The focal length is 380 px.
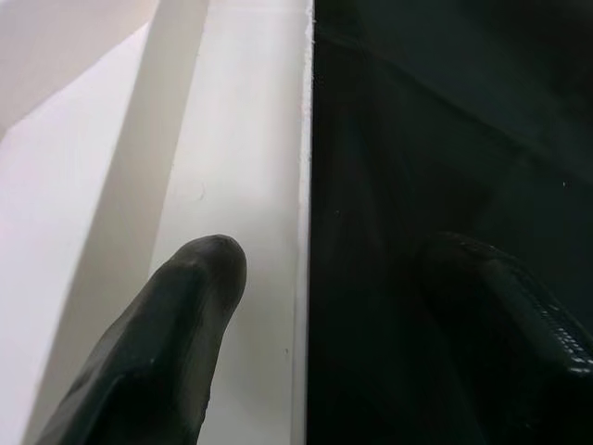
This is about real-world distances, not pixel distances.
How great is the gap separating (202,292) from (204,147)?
0.333 ft

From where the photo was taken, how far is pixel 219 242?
0.303 feet

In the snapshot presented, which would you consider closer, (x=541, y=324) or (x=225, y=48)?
(x=541, y=324)

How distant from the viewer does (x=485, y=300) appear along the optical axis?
69 millimetres

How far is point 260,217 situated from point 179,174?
0.136ft

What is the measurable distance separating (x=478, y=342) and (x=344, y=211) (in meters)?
0.069

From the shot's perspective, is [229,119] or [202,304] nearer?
[202,304]

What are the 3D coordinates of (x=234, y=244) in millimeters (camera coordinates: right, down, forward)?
(-17, 6, 97)

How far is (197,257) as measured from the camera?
7.9 centimetres

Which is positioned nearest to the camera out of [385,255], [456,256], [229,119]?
[456,256]

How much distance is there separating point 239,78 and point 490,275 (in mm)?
145

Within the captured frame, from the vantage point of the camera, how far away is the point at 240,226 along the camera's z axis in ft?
0.447

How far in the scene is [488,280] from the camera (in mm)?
69

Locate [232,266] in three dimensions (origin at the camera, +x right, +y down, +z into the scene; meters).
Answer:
(-0.016, 0.010, 0.088)

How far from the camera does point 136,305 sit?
65 millimetres

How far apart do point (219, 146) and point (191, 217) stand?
1.35 inches

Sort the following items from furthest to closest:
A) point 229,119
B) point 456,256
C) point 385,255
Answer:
point 229,119, point 385,255, point 456,256

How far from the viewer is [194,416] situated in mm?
66

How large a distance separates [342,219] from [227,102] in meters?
0.082

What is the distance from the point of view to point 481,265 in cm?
7.3

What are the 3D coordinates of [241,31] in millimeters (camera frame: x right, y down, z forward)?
(-30, -94, 185)

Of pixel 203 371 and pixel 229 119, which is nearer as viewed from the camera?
pixel 203 371

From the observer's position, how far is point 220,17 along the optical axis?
7.54 inches
